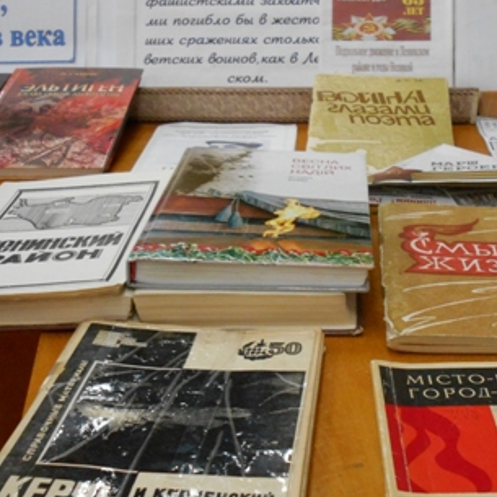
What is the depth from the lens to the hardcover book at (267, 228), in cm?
59.1
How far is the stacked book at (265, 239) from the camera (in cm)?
59.4
